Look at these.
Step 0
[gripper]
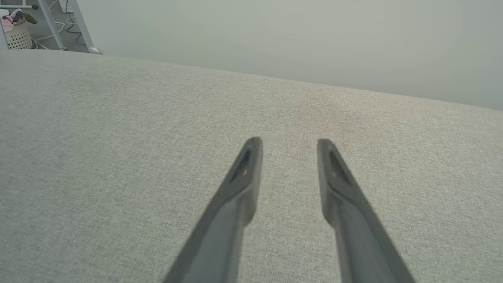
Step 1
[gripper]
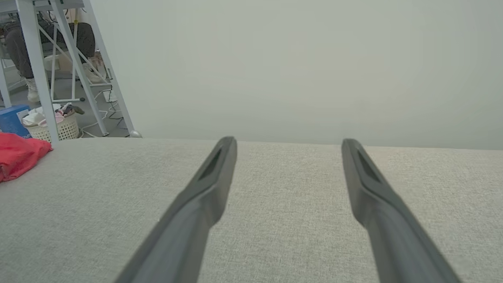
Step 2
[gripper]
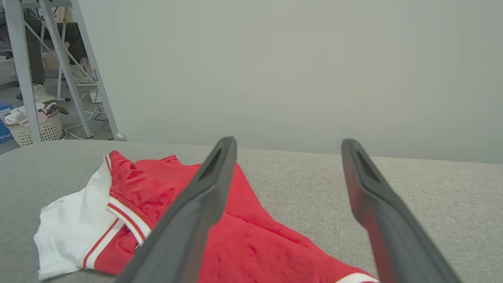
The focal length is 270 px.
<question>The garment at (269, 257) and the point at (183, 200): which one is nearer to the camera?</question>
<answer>The point at (183, 200) is in front.</answer>
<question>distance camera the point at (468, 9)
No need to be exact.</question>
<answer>Approximately 433 mm.</answer>
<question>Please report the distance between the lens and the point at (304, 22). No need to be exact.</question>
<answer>The camera is 549 mm from the point at (304, 22).</answer>
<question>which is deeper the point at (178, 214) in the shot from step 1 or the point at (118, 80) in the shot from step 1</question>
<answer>That's the point at (118, 80) in the shot from step 1.</answer>
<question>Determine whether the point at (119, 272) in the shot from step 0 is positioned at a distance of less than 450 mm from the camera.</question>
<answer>Yes</answer>
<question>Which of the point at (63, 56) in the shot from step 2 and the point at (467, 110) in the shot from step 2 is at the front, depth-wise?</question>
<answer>The point at (467, 110) in the shot from step 2 is closer to the camera.</answer>
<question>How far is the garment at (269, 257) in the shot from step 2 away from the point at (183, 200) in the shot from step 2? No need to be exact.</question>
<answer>I get 187 mm.</answer>
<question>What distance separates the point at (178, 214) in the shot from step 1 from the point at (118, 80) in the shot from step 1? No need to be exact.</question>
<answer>approx 881 mm</answer>
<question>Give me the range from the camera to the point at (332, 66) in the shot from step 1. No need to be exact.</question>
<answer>Looks like 584 mm.</answer>
